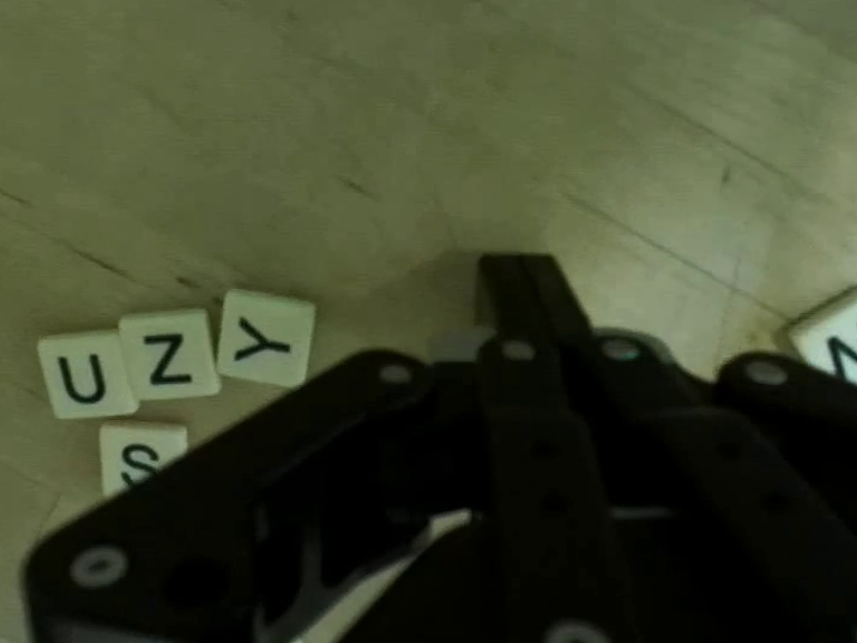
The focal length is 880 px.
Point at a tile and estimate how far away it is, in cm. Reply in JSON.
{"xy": [78, 358], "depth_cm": 18.6}
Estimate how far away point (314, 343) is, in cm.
18.5
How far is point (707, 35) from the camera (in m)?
0.159
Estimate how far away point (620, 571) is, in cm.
7.6
